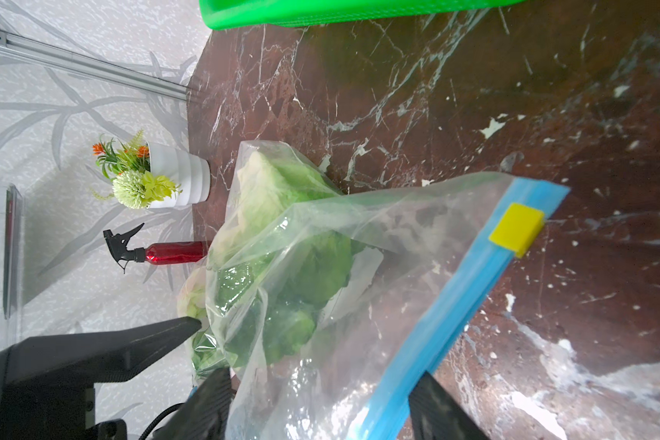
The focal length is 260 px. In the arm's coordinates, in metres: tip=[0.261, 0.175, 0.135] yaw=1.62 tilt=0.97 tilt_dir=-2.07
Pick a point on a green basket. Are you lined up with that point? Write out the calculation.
Green basket: at (280, 16)
Going straight down, the gripper lands at: (466, 311)
Gap right in the picture ~ -0.075 m
Gap up in the picture ~ 0.180 m
Picture right, in the arm's axes = (cos(yaw), sin(yaw)) = (cos(1.62), sin(1.62)) = (-0.049, 0.999)
Picture up, in the arm's axes = (-sin(yaw), cos(yaw)) = (-0.999, -0.049)
Move = gap right * picture right + gap up * picture up = -0.075 * (-0.049, 0.999) + 0.180 * (-0.999, -0.049) = (-0.176, -0.084) m
Goal = tip + move = (0.261, 0.175) + (-0.176, -0.084) = (0.085, 0.091) m
Distance to move = sqrt((-0.176)**2 + (-0.084)**2) = 0.195 m
Lined up (within 0.02 m)? 0.195 >= 0.02, so no
